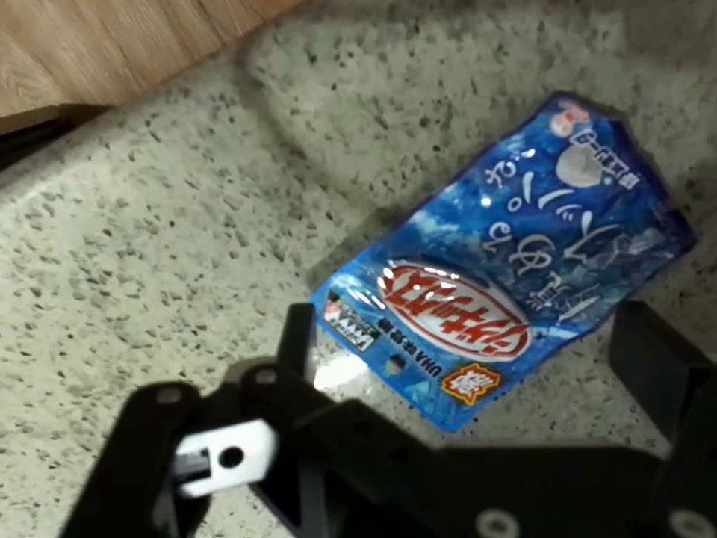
### what length is the blue sachet at pixel [516, 256]
(in m) No need to be exact.
Around 0.12 m, longest side.

### I'd like the distance from the camera to the blue sachet at pixel [516, 256]. (in m) No need to be exact.
0.19 m.

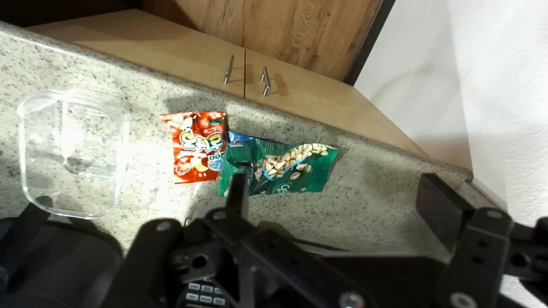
### I'd like the distance from the camera to the green packet at pixel [284, 168]. (in m) No need to be exact.
0.51 m.

